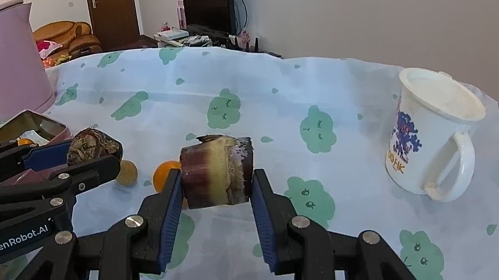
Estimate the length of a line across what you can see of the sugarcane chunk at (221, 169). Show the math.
Real size ≈ 3.5 cm
Opposite edges: (182, 174), (253, 166)
Size in the image = √((253 - 182)² + (174 - 166)²) = 71 px
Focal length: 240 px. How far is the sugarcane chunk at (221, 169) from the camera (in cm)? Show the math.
Depth = focal length × real size / size in the image = 240 × 3.5 / 71 = 11.8 cm
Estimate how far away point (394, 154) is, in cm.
18.2
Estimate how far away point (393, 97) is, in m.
0.245
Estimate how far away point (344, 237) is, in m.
0.069
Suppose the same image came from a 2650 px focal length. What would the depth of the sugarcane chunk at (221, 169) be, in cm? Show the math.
Depth = focal length × real size / size in the image = 2650 × 3.5 / 71 = 130.6 cm
